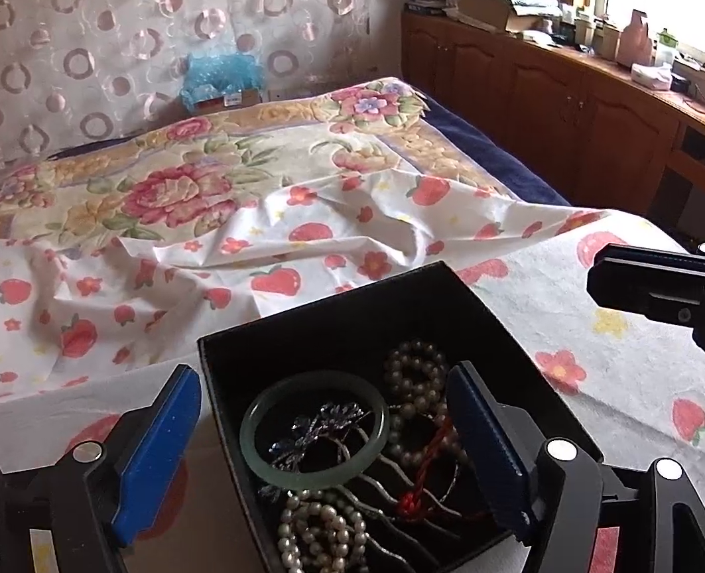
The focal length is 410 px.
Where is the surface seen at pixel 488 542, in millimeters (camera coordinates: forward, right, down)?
(111, 46, 85)

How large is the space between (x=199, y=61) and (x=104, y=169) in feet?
3.087

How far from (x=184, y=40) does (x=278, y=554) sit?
1.944 meters

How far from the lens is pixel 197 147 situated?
3.373 feet

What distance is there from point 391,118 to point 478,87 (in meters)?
0.718

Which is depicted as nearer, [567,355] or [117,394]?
[117,394]

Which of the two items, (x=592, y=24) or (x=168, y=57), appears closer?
(x=592, y=24)

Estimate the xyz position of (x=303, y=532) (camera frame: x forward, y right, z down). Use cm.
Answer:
(15.2, -1.9, 10.6)

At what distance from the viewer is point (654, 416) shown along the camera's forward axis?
0.631 feet

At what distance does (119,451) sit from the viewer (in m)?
0.073

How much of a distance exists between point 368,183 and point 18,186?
99.1 cm

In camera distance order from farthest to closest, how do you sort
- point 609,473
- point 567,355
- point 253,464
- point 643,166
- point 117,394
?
point 643,166, point 567,355, point 117,394, point 253,464, point 609,473

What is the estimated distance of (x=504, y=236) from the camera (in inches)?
22.07

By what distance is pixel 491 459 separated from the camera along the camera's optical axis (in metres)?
0.083

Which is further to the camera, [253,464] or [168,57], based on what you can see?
[168,57]

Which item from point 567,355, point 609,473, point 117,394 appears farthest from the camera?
point 567,355

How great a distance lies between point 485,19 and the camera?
137.3 cm

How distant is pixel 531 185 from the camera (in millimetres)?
902

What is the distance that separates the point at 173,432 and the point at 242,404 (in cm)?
10.3

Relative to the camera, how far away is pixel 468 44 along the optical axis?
4.973ft

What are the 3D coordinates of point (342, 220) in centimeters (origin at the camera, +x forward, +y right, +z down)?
(77.5, -1.9, -12.6)

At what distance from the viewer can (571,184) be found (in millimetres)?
1322

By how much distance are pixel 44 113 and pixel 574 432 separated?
2072mm
